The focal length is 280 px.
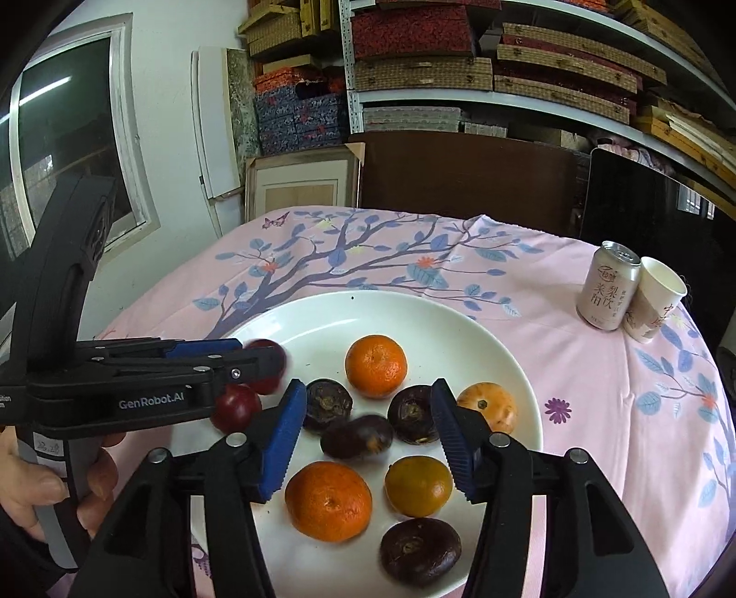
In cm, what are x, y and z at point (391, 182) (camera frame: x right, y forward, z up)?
(8.3, 103.3, 51.5)

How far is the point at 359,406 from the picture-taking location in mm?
204

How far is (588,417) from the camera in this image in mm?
171

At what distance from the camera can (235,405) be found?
0.168 meters

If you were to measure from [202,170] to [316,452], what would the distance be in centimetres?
140.6

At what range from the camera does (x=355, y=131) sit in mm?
1006

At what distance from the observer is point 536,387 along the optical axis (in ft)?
0.677

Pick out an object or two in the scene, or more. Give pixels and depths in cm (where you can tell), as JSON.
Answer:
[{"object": "dark purple fruit", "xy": [357, 436], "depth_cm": 14.6}, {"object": "drink can", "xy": [608, 292], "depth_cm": 22.2}, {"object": "plate", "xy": [414, 322], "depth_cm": 24.9}, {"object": "paper cup", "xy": [656, 306]}]

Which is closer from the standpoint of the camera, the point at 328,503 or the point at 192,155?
the point at 328,503

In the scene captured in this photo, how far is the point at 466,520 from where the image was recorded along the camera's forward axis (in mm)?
122

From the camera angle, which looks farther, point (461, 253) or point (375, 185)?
point (375, 185)

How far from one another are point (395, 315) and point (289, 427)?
0.175 m

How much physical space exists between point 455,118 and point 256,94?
3.439 ft

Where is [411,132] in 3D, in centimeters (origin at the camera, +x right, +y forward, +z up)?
(15.4, 90.5, 68.4)

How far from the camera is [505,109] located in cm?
78.6

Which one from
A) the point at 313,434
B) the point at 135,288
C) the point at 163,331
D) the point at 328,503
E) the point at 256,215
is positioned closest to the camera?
the point at 328,503

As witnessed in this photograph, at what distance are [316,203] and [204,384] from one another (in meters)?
1.168

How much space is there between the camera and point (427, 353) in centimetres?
23.4
